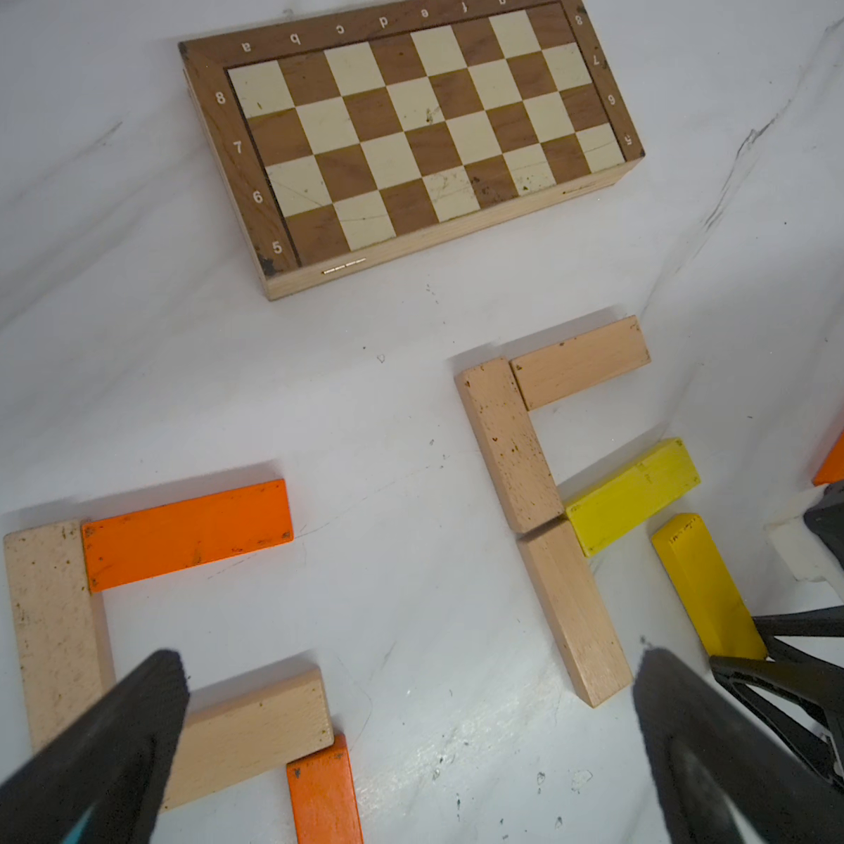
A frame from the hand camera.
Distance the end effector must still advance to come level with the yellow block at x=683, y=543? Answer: 152 mm
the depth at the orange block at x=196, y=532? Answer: 221 mm
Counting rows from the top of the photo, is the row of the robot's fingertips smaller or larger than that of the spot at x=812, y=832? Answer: Smaller
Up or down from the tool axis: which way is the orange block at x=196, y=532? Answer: Down
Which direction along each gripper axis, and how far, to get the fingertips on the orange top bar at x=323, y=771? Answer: Left by 42 mm, down by 151 mm, forward by 63 mm
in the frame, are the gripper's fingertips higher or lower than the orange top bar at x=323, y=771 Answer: Higher
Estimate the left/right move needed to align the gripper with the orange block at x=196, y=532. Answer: Left by 101 mm
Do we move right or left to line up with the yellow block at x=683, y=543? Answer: Right
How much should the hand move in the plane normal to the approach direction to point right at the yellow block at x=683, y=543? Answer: Right by 158 mm, down by 101 mm
